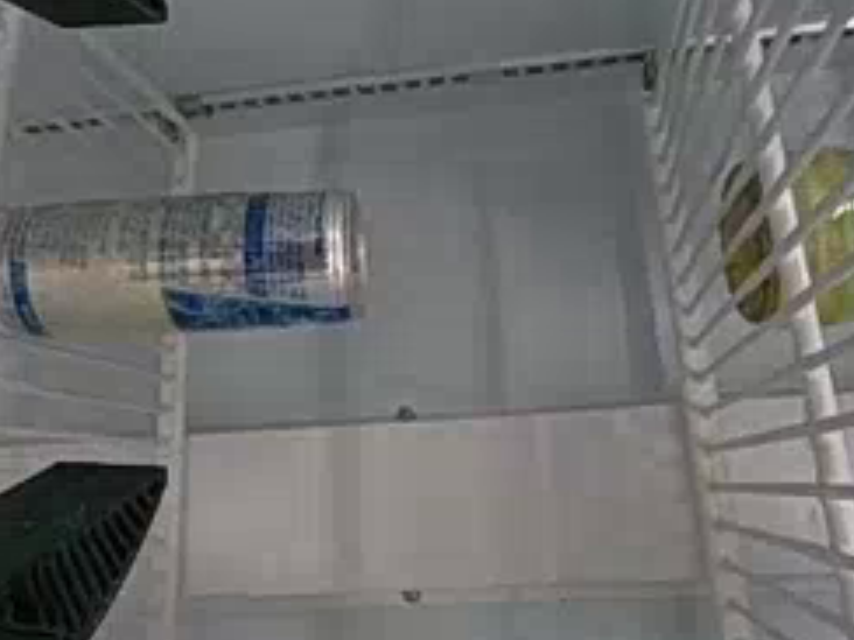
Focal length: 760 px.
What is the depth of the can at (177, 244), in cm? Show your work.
Physical size ≈ 4.9 cm
Edge pixels: (175, 195), (183, 328)
Apparent size = √((183 - 175)² + (328 - 195)²) = 133 px
Distance from the camera = focal length · physical size / apparent size = 760 · 4.9 / 133 = 28.0 cm
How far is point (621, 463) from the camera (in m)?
0.385
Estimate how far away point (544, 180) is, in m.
0.452
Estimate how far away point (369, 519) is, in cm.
39.5
